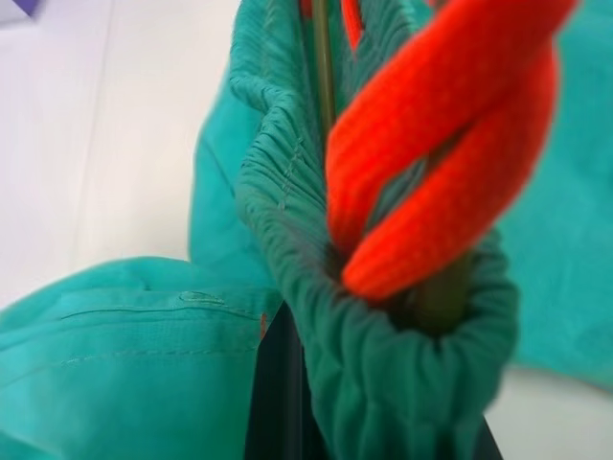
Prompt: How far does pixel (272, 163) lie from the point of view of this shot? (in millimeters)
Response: Somewhere near 84mm.

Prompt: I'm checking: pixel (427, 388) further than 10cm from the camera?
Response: no

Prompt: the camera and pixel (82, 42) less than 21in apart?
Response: yes

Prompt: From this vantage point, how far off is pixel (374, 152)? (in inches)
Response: Pixel (374, 152) sits about 2.4in away.

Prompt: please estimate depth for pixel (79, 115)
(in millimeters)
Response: The camera is 283mm from pixel (79, 115).

